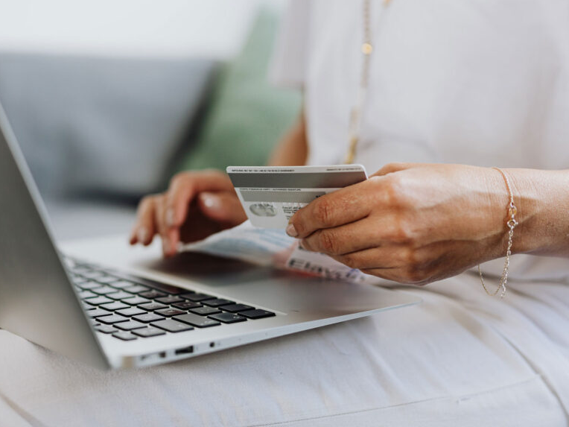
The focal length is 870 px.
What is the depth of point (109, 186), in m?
1.336
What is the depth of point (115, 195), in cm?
135.1
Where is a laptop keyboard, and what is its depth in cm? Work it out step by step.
Pixel: (150, 305)
Edges: (77, 293), (274, 314)
Apparent size = √((274 - 77)² + (314 - 293)²) = 198 px
True size ≈ 12.4 cm
Depth = focal length · true size / apparent size = 870 · 12.4 / 198 = 54.5 cm
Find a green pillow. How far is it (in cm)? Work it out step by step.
Pixel: (245, 108)
Edges: (219, 168), (277, 15)
Apparent size = √((277 - 219)² + (168 - 15)²) = 164 px
True size ≈ 24.5 cm
Depth = focal length · true size / apparent size = 870 · 24.5 / 164 = 130.0 cm
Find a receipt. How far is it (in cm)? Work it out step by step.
Pixel: (273, 252)
Edges: (185, 245), (368, 277)
Apparent size = √((368 - 185)² + (277 - 245)²) = 186 px
True size ≈ 13.7 cm
Depth = focal length · true size / apparent size = 870 · 13.7 / 186 = 64.1 cm
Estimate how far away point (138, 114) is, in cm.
134.8
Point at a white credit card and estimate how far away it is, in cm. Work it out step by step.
Pixel: (287, 189)
Edges: (239, 197), (366, 174)
Apparent size = √((366 - 239)² + (197 - 174)²) = 129 px
True size ≈ 7.9 cm
Depth = focal length · true size / apparent size = 870 · 7.9 / 129 = 53.3 cm
